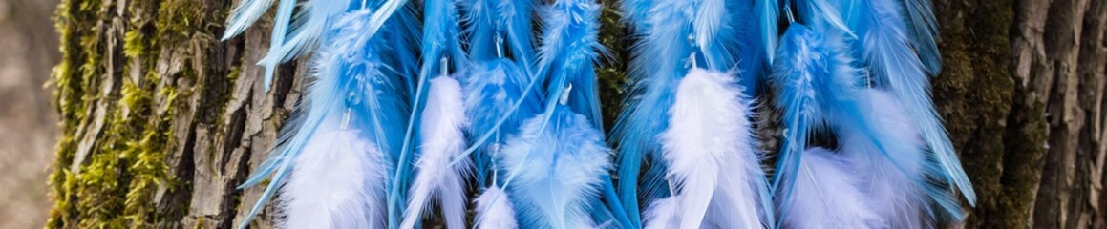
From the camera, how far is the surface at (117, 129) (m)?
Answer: I'd estimate 0.756 meters.
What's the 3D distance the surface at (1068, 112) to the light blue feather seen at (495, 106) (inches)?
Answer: The distance is about 16.5 inches.
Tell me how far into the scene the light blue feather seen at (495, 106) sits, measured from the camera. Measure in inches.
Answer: Around 26.8 inches.
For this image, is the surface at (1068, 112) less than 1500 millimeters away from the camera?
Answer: Yes.
